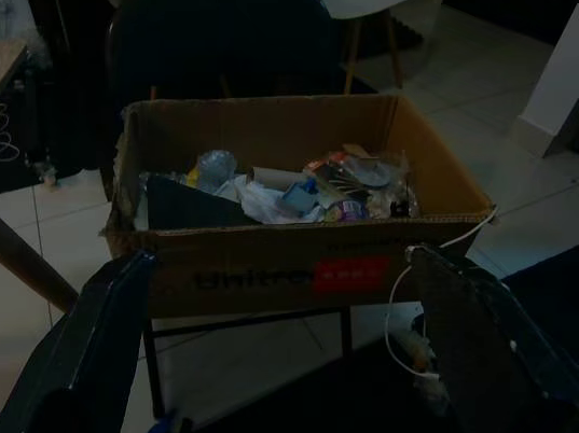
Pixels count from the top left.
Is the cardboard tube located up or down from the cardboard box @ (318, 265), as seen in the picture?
up

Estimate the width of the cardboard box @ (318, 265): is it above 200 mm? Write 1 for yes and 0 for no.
1

